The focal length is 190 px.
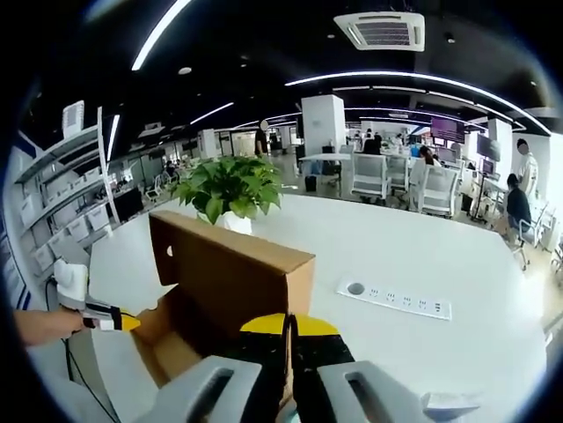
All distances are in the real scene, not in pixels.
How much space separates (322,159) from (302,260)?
3.497 meters

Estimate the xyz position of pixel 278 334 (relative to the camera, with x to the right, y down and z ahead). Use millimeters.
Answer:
(-6, 53, 82)

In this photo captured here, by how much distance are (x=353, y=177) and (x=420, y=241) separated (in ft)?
6.252

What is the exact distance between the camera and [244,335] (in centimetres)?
7.9

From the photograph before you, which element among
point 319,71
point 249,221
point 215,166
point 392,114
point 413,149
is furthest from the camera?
point 392,114

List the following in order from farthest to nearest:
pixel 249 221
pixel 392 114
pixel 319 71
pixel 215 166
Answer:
pixel 392 114
pixel 319 71
pixel 249 221
pixel 215 166

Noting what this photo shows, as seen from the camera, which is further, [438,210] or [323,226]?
[438,210]

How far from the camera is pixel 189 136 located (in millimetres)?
5306

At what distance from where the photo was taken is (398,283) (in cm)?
39.4

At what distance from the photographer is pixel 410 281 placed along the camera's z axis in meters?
0.390

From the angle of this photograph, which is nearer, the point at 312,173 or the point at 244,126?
the point at 312,173

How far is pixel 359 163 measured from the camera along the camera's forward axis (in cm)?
212.9

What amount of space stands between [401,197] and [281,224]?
2.492 metres

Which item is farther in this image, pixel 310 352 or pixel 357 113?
pixel 357 113

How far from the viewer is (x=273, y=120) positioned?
210.97 inches

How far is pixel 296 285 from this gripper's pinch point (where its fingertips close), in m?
0.026

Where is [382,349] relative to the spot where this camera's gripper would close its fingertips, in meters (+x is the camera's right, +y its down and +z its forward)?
(0.154, 0.162, 0.126)

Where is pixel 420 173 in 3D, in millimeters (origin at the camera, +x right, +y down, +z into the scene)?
(1521, -645, 1709)

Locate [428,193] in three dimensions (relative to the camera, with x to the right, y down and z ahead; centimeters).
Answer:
(157.5, -39.9, 166.1)

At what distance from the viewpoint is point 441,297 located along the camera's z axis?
0.316 meters

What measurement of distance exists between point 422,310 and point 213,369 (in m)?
0.427

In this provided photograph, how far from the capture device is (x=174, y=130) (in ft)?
15.997

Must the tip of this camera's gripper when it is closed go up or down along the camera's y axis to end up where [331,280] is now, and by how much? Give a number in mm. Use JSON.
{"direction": "down", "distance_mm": 74}

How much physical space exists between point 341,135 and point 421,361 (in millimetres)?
5811

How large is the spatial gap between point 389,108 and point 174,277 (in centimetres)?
693.5

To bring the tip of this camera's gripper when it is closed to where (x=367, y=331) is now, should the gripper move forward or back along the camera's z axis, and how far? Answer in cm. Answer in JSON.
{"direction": "forward", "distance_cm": 16.8}

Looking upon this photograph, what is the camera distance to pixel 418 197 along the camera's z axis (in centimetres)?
176.5
